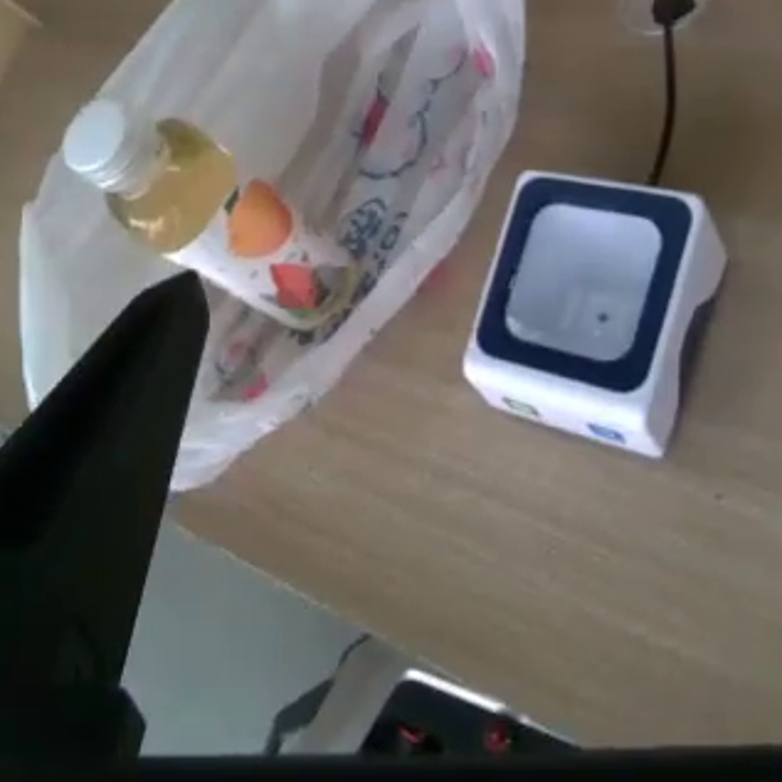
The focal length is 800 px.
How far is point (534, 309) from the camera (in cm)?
37.6
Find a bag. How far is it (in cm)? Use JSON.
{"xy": [334, 50], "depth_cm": 53.4}
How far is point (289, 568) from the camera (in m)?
0.455
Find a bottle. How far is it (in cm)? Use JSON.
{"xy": [218, 223], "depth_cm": 39.7}
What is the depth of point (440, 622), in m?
0.406
